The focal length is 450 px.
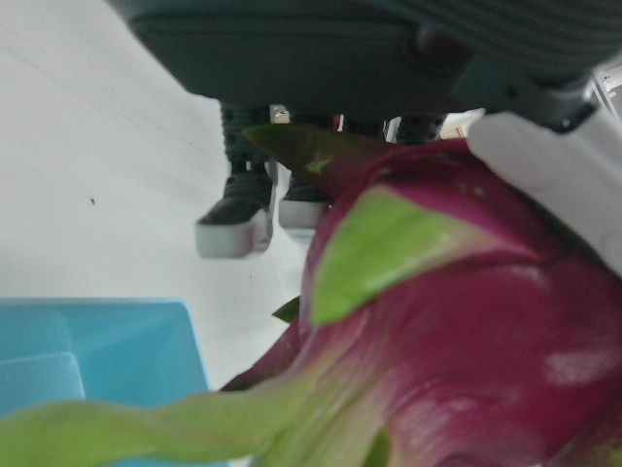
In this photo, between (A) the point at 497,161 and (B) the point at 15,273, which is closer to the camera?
(A) the point at 497,161

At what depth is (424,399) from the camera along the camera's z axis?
0.083m

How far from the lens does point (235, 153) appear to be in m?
0.137

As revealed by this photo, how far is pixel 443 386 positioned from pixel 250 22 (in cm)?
7.5

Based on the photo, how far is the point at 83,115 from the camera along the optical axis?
1.592 ft

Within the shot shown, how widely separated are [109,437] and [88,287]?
360 mm

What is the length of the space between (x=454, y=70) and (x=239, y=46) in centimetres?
4.1

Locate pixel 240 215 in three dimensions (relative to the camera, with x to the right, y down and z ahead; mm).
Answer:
(-23, -5, 145)

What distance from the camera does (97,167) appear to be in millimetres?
476

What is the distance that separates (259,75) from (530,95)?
5.2 centimetres

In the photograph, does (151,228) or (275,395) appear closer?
(275,395)

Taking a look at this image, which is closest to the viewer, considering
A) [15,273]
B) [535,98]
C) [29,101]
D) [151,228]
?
[535,98]

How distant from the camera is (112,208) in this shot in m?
0.475

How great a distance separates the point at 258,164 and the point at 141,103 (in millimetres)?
546

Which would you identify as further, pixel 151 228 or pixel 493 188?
pixel 151 228

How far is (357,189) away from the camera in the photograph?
0.314 ft

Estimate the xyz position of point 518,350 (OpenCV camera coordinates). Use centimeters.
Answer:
(3.7, 2.1, 8.0)

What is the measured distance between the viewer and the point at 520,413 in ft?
0.260

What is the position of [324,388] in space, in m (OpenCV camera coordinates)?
(0.002, 0.029, 0.083)

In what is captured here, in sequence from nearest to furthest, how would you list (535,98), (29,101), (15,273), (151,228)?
(535,98), (15,273), (29,101), (151,228)

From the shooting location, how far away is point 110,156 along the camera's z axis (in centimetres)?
50.6

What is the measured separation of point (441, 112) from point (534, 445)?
0.068 m

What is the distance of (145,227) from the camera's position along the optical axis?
524mm
